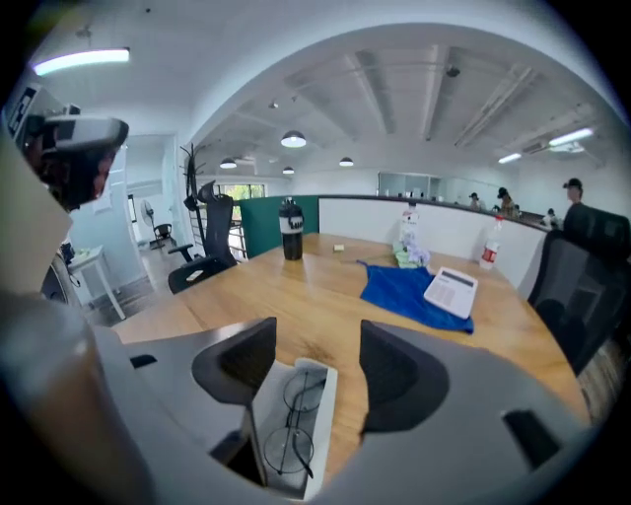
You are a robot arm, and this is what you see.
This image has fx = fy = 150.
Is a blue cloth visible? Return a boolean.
True
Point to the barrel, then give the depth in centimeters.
Not in this picture.
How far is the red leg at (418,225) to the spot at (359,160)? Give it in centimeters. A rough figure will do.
No red leg in this image.
